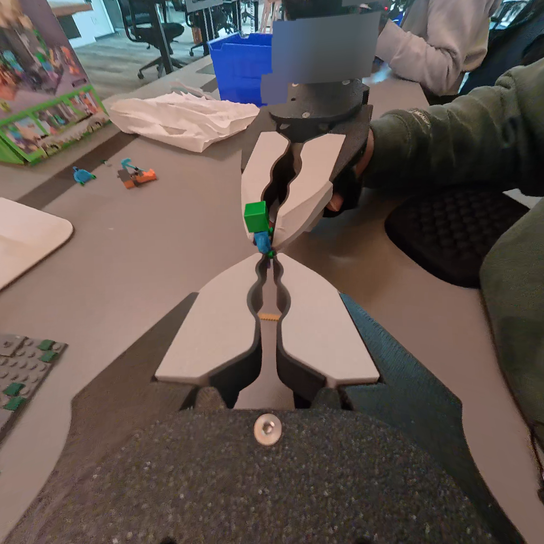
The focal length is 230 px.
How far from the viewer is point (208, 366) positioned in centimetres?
6.6

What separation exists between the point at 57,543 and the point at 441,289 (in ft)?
0.915

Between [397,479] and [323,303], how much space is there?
5.4 centimetres

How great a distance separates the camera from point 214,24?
3208 millimetres

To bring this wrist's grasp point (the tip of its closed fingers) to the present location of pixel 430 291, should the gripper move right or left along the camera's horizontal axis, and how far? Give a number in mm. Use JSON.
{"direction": "right", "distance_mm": 158}

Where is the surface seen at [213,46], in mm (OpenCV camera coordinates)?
(-124, -479, 485)

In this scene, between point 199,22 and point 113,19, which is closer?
point 199,22

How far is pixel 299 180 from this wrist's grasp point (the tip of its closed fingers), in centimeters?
5.4

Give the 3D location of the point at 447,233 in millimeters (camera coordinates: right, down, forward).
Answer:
(191, -42, 247)

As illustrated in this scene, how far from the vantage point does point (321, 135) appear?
0.531 feet

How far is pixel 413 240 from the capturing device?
24.7 cm

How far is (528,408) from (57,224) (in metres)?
0.468

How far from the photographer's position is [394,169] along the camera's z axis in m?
0.261

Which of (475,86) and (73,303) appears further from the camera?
(475,86)

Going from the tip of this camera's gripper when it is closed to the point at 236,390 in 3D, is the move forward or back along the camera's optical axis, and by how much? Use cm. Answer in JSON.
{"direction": "back", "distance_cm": 7.1}

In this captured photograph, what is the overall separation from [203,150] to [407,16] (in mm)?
885

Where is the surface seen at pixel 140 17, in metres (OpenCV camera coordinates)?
(-1.453, -2.811, 2.520)

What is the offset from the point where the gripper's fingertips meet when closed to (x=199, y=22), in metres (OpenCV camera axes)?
(-0.940, -3.235, 2.824)

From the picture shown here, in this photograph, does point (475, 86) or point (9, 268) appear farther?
point (475, 86)

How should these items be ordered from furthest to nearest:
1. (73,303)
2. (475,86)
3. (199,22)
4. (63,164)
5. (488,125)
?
(199,22) → (475,86) → (63,164) → (488,125) → (73,303)

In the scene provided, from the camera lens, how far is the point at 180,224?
27.8 cm

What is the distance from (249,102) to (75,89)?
1.064 feet

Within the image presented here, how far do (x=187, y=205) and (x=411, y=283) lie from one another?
0.280 metres

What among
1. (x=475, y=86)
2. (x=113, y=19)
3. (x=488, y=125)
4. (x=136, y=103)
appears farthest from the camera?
(x=113, y=19)

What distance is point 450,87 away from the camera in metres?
0.730

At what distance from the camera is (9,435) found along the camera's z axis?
0.151 metres

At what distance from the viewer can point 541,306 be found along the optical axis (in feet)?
0.536
